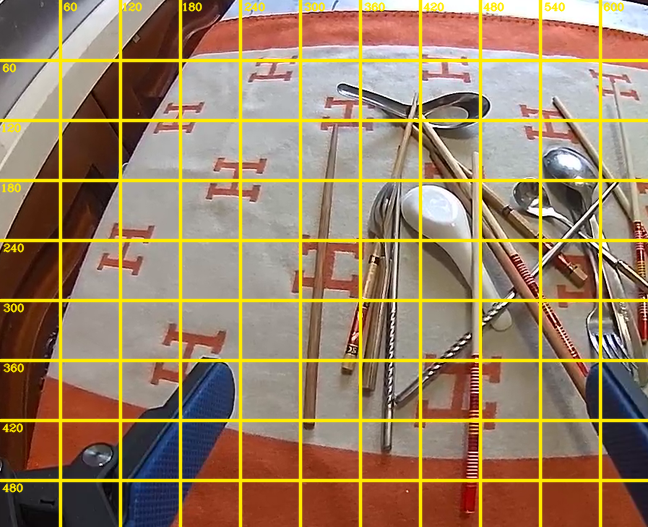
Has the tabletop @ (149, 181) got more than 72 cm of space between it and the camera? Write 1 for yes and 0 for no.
0
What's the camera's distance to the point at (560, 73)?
about 36.0 cm
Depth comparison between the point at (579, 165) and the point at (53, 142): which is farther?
the point at (53, 142)
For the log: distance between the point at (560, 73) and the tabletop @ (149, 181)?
about 40.3 cm
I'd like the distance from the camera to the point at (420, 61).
about 39.4 cm
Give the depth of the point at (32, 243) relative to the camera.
about 34.8 cm
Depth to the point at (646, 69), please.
about 34.9 cm
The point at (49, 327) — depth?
about 37.2 cm
